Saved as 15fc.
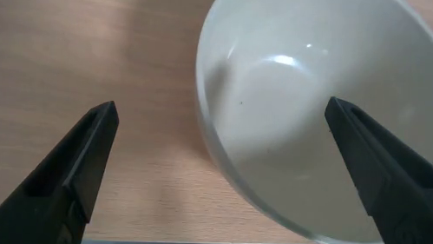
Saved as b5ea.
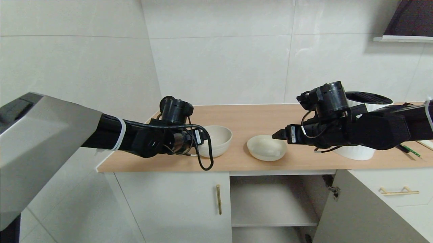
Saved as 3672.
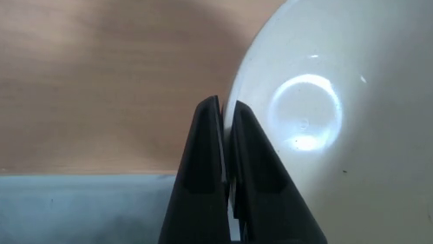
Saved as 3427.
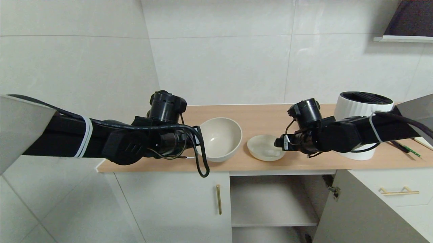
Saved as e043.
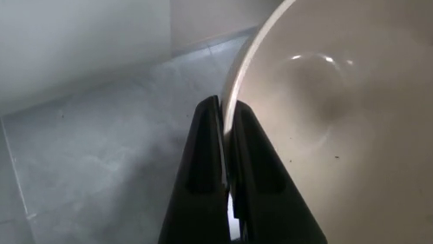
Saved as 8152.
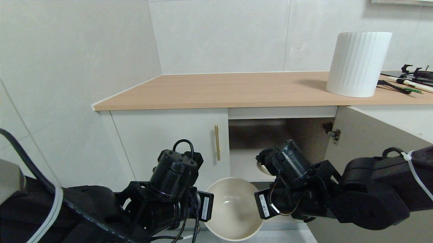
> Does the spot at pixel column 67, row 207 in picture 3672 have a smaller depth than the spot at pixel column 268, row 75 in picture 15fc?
no
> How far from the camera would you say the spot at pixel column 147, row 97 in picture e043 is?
0.724 m
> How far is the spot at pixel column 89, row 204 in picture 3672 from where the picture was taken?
0.839 m
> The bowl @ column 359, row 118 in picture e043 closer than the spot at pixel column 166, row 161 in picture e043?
yes
